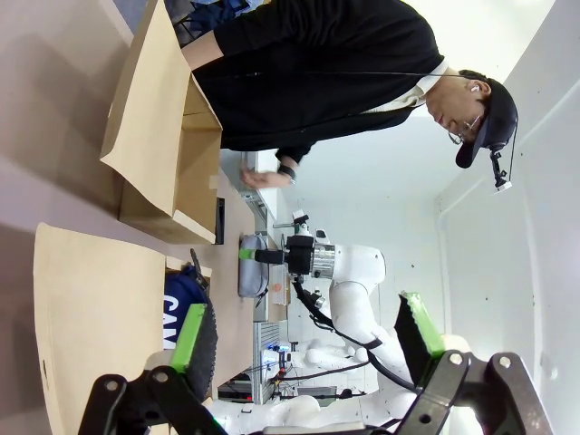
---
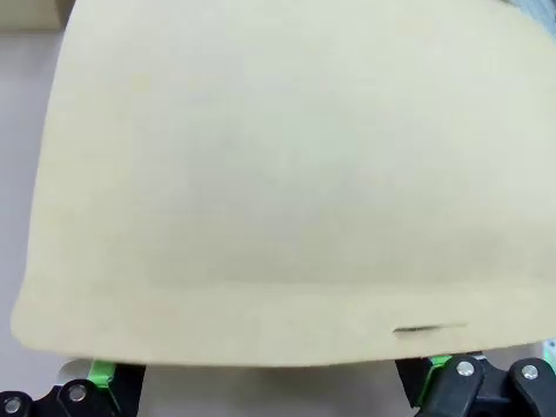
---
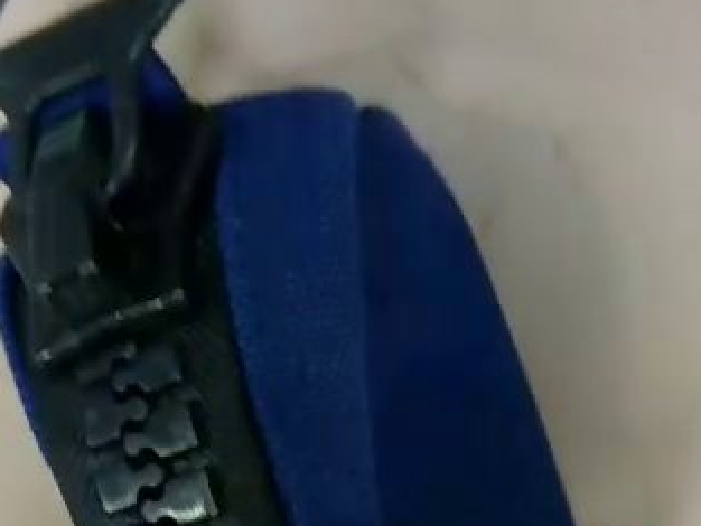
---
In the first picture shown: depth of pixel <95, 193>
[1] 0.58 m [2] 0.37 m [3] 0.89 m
2

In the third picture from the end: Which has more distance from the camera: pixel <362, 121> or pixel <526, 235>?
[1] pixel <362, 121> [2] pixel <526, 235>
2

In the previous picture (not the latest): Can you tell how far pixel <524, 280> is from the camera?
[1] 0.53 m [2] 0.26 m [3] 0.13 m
3

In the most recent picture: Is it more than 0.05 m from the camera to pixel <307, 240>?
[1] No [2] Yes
2

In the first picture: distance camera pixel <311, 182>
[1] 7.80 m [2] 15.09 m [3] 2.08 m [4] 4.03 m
4

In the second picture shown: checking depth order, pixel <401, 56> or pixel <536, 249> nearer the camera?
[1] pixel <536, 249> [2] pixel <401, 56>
1

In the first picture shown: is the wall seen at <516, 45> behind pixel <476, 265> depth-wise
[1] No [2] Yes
1

